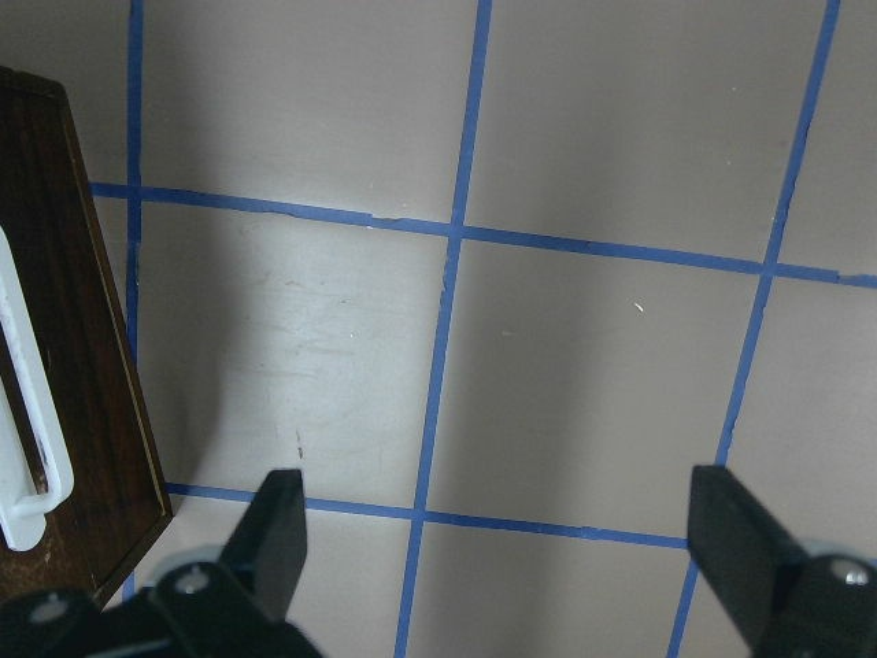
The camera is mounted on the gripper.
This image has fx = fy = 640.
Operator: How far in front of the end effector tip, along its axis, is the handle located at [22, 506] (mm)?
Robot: Close to 159 millimetres.
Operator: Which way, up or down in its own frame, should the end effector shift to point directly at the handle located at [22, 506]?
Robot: The gripper should go down.
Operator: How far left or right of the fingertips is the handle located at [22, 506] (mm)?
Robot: Probably 242 millimetres to the left.
